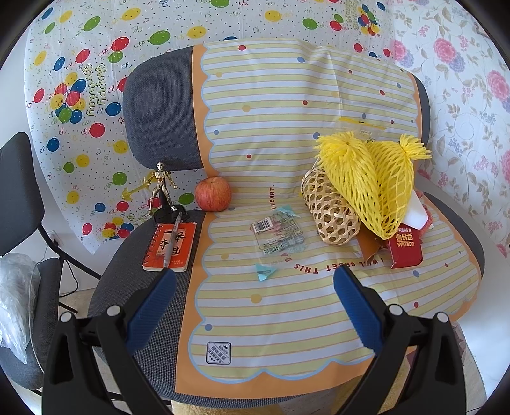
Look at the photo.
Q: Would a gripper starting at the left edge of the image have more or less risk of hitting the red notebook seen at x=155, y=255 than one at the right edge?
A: more
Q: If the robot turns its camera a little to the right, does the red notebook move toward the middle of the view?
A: no
